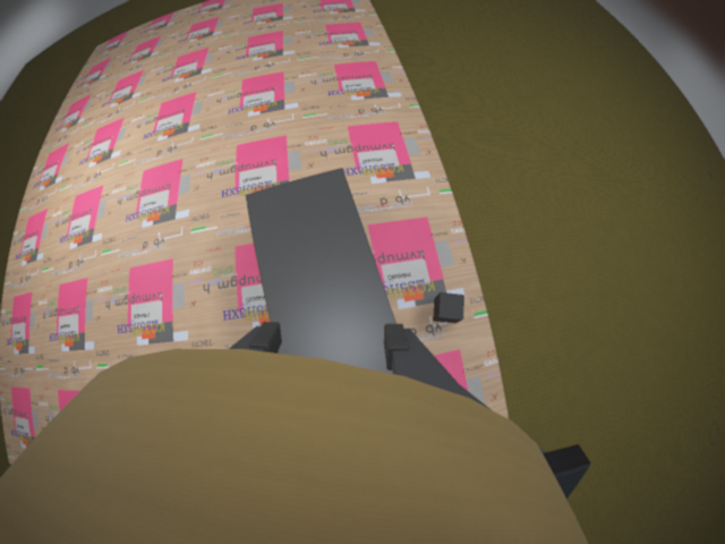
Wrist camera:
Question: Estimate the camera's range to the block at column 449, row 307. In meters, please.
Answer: Approx. 0.340 metres

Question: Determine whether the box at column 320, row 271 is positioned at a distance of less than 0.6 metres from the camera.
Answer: Yes

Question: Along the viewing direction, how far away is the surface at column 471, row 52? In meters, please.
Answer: Approx. 1.687 metres

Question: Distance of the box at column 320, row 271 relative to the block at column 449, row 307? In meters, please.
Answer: Approx. 0.147 metres

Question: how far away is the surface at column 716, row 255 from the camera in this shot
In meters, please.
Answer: Approx. 1.316 metres

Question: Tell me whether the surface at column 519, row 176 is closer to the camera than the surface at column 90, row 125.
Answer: No

